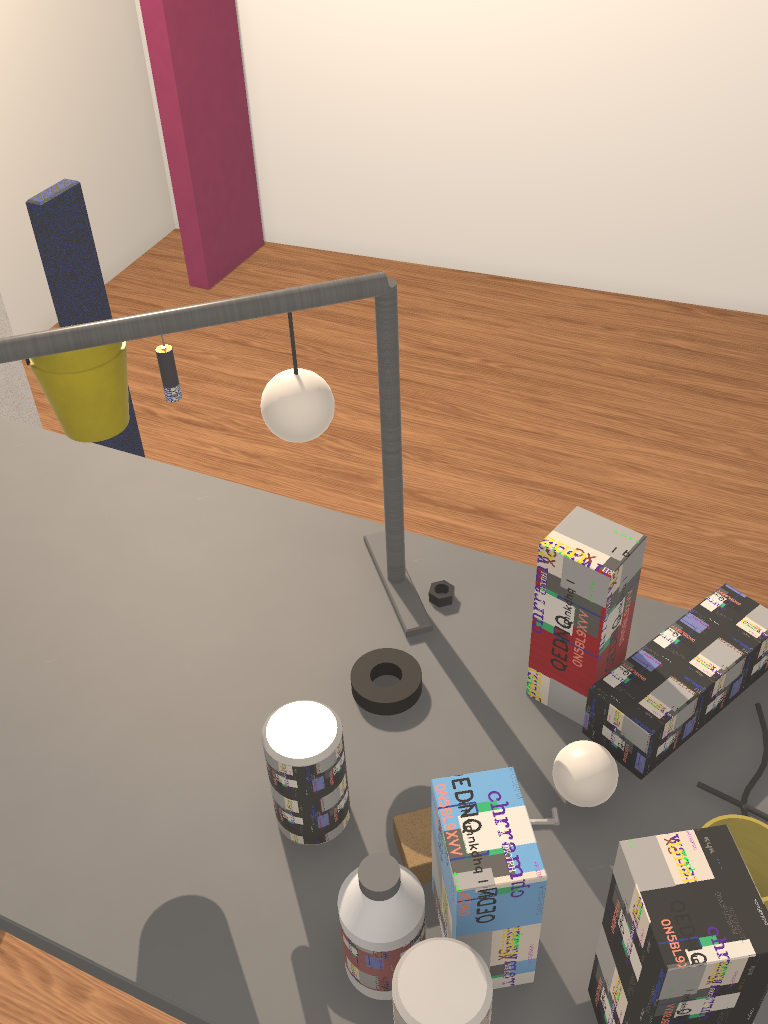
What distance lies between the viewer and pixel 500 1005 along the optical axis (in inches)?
29.88

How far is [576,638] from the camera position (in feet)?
2.925

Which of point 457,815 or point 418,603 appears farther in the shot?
point 418,603

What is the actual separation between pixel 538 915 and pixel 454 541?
179.3 centimetres

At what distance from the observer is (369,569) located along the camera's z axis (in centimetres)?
113.0

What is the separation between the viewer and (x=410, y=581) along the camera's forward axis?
109.6 centimetres

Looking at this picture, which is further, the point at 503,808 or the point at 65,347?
the point at 65,347

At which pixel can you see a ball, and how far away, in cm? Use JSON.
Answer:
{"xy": [297, 405], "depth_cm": 89.0}

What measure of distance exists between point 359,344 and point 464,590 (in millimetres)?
2219

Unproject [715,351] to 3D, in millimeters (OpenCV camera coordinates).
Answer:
(1031, -499, 3114)

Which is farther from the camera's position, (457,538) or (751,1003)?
(457,538)

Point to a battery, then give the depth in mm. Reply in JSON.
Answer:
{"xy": [168, 373], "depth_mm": 854}

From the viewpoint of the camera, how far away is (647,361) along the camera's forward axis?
3084mm

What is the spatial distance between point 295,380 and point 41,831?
0.460m

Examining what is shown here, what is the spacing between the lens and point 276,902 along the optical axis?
0.829 m

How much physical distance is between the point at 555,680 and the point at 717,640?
0.516ft

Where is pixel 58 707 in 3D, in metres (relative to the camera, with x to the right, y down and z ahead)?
(-0.323, 0.194, 0.994)

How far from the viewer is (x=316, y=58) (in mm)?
3305

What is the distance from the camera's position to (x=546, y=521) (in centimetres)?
252.9
